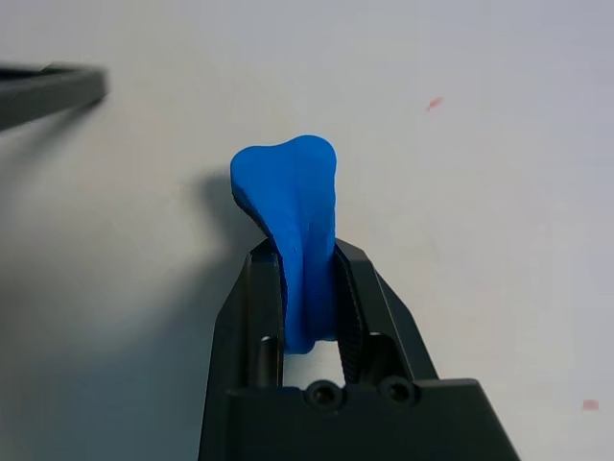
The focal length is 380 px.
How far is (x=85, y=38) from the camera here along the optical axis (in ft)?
0.569

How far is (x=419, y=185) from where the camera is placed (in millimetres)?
175

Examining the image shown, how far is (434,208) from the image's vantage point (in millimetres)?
173

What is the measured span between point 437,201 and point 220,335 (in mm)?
126

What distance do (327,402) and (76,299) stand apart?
0.422ft

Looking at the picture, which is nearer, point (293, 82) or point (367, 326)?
point (367, 326)

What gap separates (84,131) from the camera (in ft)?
0.543

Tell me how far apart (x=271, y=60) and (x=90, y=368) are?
0.155 meters

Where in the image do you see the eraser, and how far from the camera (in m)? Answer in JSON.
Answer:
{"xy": [293, 231], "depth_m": 0.121}

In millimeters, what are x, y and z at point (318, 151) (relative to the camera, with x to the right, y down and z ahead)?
(5, -27, 127)

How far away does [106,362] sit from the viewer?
148mm

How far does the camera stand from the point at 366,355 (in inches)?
3.53

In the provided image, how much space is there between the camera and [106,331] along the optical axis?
15.1cm

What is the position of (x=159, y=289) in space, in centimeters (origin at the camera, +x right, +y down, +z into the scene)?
(-5.9, 2.4, 15.5)

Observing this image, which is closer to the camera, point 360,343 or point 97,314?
point 360,343

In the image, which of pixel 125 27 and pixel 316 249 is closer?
pixel 316 249

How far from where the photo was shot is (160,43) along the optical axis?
176mm

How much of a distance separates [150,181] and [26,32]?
0.093m
